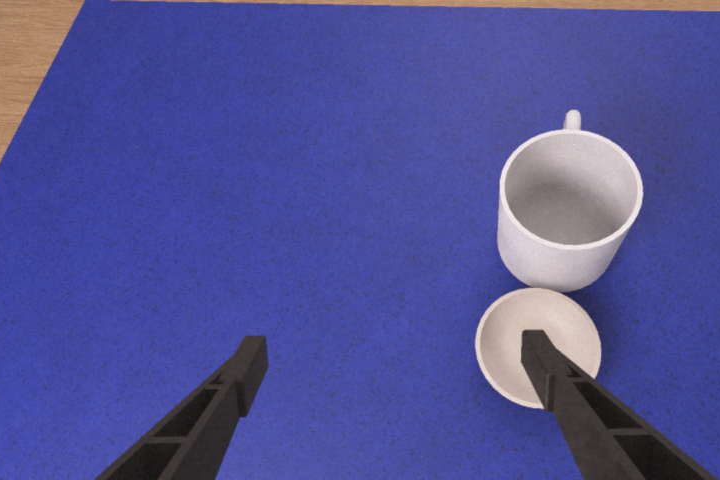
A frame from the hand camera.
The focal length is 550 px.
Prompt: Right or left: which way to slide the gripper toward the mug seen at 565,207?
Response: right

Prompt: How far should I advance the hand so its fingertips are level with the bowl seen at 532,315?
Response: 24.9 centimetres

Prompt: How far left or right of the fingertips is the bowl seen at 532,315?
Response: 10.6 centimetres right

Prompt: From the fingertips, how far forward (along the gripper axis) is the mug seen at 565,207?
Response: 30.0 centimetres

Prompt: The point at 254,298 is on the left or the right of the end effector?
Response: left

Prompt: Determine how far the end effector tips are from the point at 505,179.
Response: 25.0 centimetres

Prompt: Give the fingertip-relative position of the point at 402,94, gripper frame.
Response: 1.2 centimetres right / 6.6 centimetres up / 40.1 centimetres forward

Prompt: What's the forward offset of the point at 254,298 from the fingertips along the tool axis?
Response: 29.7 centimetres

